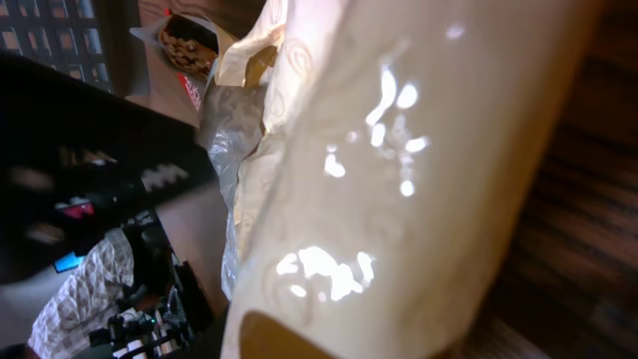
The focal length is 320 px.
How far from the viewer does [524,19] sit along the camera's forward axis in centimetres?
6.2

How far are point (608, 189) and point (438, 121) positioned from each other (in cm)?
3.4

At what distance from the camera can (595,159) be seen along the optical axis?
6.1 cm

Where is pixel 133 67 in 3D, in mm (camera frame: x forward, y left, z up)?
(399, 228, 138)

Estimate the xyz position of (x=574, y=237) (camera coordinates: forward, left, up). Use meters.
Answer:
(0.067, -0.054, -0.013)

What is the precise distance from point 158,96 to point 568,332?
0.416m

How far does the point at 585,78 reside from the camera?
0.060 m

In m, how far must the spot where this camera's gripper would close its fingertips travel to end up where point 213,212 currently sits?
0.213

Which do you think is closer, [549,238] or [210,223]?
[549,238]

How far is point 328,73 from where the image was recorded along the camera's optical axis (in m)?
0.078

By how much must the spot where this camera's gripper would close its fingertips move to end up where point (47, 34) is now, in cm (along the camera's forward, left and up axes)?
(23.0, 27.2, 18.0)

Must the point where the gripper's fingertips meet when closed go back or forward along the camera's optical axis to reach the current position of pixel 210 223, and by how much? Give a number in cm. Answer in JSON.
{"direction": "forward", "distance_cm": 21.0}

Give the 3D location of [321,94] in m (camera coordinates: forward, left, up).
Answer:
(0.079, -0.001, 0.020)

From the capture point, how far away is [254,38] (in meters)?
0.116

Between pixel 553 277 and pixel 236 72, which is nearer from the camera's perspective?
pixel 553 277

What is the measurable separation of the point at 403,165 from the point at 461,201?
0.015m

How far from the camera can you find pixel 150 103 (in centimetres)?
43.3

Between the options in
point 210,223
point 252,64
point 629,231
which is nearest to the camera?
point 629,231

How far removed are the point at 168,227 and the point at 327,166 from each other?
1.694 ft

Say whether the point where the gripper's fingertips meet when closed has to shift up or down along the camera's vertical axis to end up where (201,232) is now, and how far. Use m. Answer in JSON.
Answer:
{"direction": "down", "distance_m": 0.024}

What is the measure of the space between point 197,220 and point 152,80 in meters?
0.185

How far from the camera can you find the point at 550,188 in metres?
0.069

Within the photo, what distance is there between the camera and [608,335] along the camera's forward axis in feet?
0.215

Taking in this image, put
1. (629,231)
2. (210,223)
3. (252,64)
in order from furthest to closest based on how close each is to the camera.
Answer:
1. (210,223)
2. (252,64)
3. (629,231)

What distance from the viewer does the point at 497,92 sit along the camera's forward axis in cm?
6.6

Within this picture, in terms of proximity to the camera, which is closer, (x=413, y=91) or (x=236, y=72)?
(x=413, y=91)

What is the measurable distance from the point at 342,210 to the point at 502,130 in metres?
0.039
